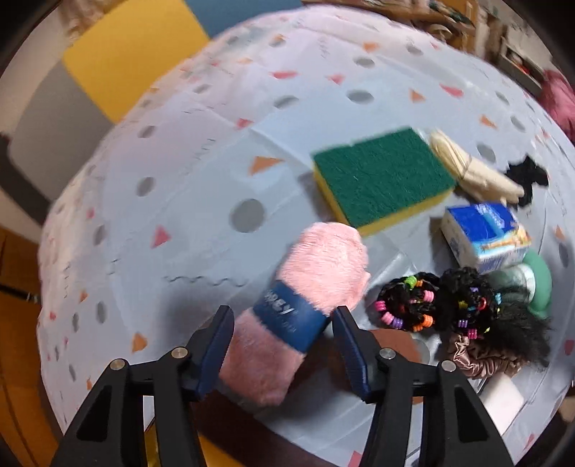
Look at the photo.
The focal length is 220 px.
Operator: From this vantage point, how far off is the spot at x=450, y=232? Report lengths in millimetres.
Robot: 132 millimetres
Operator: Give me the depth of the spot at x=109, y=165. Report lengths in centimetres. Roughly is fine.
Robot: 28 centimetres
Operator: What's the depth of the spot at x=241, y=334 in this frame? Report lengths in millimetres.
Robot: 127 millimetres
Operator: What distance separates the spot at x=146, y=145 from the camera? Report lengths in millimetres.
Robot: 270 millimetres
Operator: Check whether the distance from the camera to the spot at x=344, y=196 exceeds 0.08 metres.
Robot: yep
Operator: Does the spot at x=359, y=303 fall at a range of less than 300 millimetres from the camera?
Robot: yep
